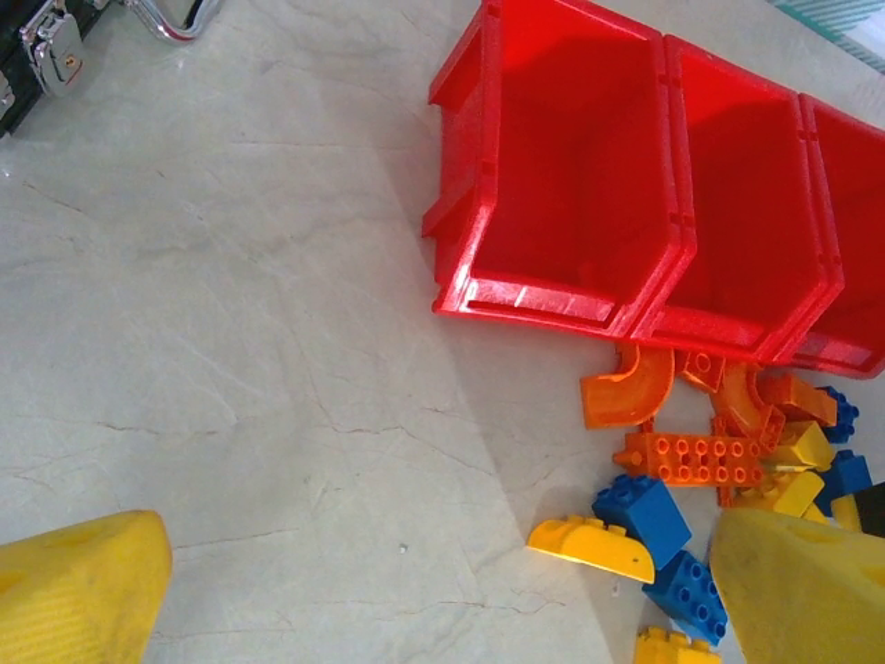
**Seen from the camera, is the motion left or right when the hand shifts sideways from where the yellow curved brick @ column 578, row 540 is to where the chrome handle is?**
left

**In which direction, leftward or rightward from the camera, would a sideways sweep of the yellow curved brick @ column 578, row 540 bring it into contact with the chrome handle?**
leftward

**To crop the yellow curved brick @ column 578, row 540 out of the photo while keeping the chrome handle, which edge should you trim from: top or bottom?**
bottom

